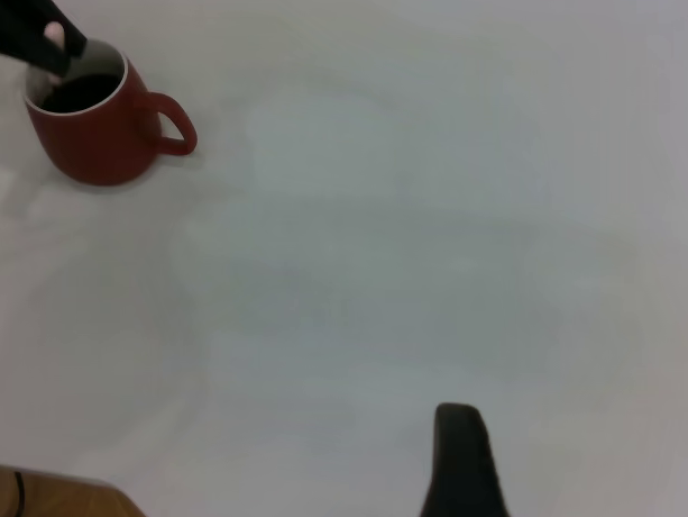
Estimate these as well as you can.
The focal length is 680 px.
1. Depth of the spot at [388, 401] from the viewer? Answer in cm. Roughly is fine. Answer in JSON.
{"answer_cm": 49}
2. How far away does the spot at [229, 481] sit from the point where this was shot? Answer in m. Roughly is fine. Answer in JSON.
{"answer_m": 0.47}
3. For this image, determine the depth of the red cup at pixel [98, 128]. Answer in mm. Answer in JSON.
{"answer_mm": 531}
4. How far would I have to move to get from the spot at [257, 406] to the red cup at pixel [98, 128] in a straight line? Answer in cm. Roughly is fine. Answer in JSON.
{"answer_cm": 25}
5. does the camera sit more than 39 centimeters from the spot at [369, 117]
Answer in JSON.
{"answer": true}
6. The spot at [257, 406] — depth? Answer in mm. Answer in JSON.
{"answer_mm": 493}
